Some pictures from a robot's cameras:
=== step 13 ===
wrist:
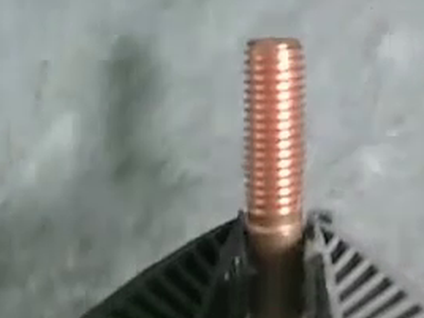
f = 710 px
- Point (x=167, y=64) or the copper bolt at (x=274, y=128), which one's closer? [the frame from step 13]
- the copper bolt at (x=274, y=128)
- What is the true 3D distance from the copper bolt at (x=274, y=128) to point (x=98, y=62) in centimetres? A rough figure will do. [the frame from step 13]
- 6 cm
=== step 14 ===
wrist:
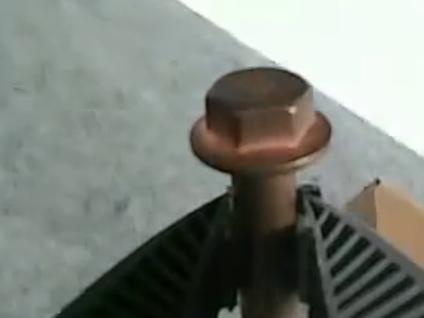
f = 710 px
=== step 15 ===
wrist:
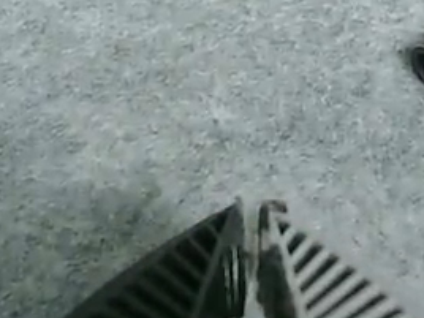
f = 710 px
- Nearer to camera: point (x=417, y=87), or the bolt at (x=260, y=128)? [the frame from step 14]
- the bolt at (x=260, y=128)
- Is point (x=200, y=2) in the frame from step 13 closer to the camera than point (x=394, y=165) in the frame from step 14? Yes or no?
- yes
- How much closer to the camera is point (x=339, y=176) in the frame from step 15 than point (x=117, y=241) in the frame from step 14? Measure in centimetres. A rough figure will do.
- 11 cm
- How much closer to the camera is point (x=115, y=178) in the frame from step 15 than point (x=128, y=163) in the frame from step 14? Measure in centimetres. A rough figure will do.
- 14 cm
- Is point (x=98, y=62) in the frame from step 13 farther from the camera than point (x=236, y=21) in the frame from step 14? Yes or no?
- no
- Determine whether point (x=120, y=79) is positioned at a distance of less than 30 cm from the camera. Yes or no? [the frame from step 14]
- no
